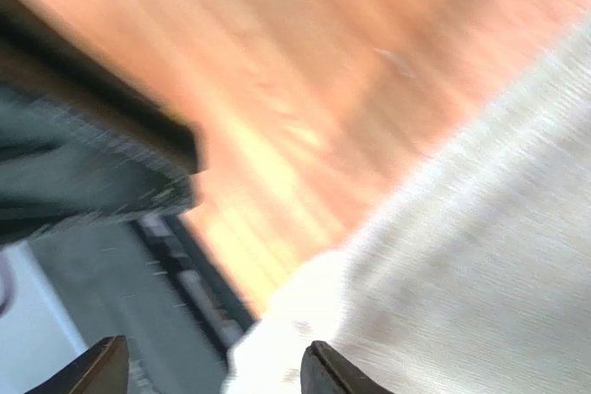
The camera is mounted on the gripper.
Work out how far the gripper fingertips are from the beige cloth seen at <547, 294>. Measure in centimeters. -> 9.0
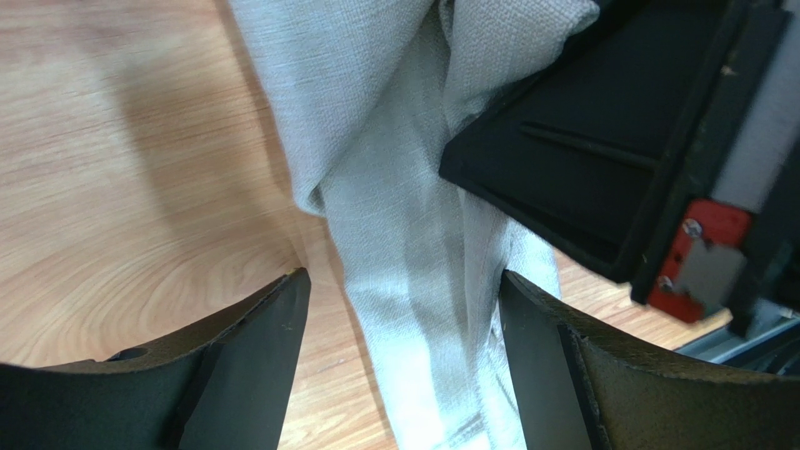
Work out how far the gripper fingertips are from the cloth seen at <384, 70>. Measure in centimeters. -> 7.2
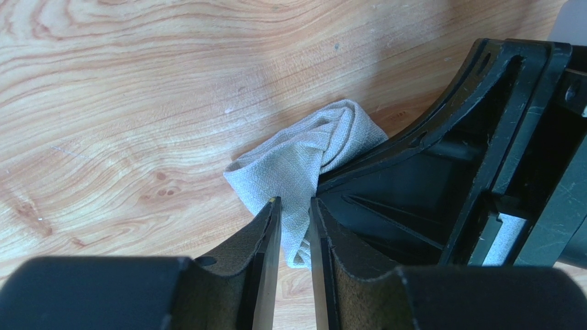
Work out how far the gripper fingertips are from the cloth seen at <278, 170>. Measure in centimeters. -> 2.1
